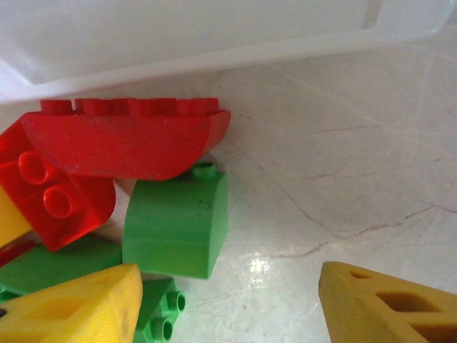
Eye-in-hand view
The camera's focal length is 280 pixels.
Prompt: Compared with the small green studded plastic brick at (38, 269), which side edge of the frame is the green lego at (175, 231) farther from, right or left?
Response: left

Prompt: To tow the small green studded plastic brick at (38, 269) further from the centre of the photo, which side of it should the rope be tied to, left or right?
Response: left

